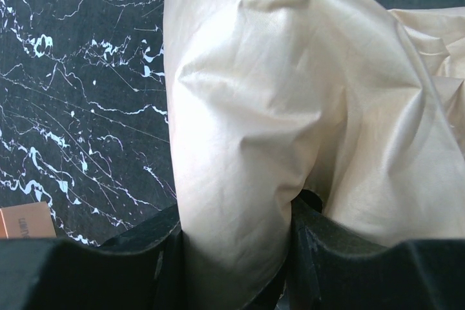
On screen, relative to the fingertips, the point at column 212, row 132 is higher.
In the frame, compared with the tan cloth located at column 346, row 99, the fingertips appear lower.
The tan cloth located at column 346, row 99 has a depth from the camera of 10.2 centimeters.
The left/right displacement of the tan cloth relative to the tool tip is 3.8 centimeters to the right.
